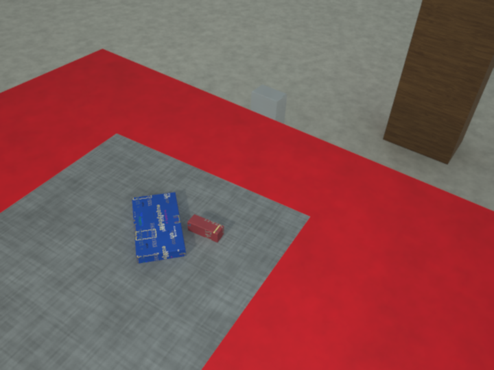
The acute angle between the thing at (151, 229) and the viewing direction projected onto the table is 15 deg.
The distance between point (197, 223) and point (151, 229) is 65mm.
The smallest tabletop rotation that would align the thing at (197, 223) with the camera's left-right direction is 27 deg.
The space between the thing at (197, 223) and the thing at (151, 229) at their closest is 9mm.
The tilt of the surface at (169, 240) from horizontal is 0 deg.
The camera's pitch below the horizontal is 41 deg.
